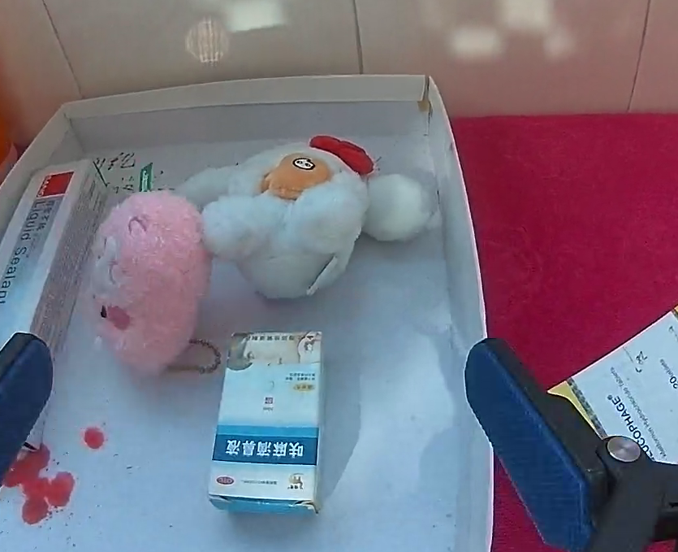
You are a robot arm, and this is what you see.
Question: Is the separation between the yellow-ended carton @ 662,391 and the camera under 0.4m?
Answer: yep

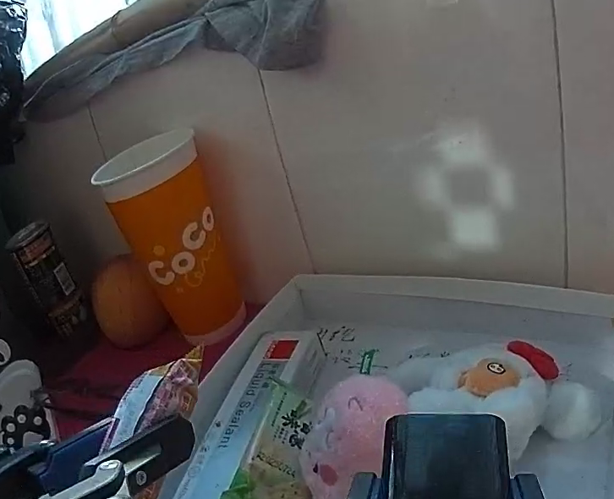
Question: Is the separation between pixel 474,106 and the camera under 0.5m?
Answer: yep

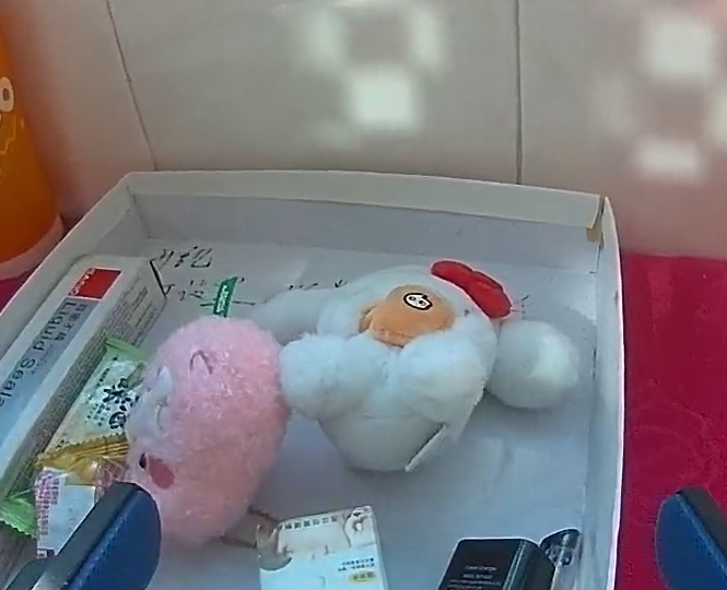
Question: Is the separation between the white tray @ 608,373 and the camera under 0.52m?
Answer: yep

